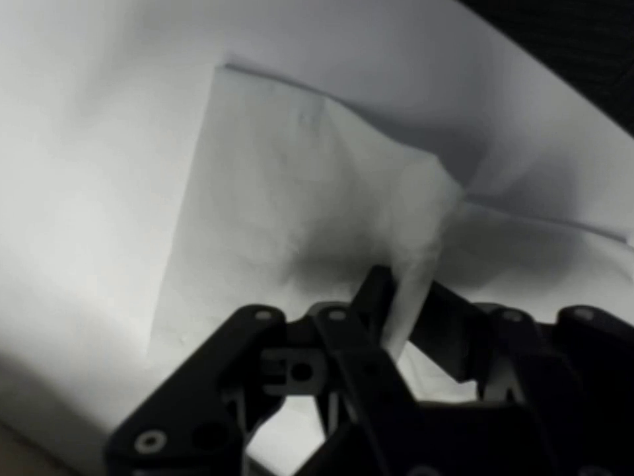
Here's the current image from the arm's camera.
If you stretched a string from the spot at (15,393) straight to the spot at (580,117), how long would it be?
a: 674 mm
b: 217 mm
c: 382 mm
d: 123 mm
b

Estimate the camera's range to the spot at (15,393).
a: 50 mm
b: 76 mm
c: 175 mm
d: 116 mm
c

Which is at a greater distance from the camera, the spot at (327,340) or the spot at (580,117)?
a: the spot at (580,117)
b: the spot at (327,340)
a

